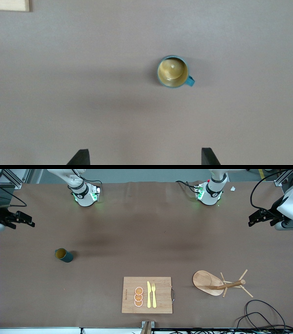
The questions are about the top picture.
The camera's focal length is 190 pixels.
How far laterally do the gripper fingers have to travel to be aligned with the cup near (173, 71) in centimetres? Return JSON. Use signs: + is right.
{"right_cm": 5.9}
What forward advance puts the fingertips level with the cup near (173, 71) in centimetres? Return JSON.
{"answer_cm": 41.4}
